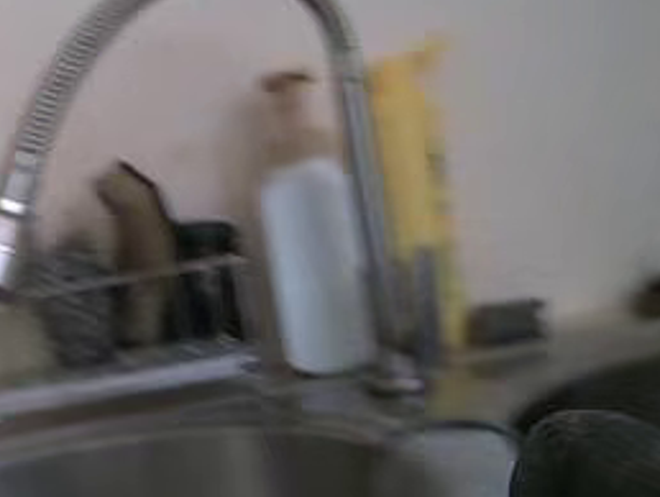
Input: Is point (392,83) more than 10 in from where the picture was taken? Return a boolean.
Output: true
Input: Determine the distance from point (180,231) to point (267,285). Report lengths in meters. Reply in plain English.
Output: The direct distance between point (180,231) and point (267,285) works out to 0.067 m.
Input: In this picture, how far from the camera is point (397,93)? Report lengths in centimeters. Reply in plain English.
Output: The estimated depth of point (397,93) from the camera is 66.1 cm.
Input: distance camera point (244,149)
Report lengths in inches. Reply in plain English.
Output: The depth of point (244,149) is 27.0 in.
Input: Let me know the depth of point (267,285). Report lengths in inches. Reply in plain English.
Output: In this image, the depth of point (267,285) is roughly 26.4 in.
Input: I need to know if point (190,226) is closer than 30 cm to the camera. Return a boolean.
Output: false
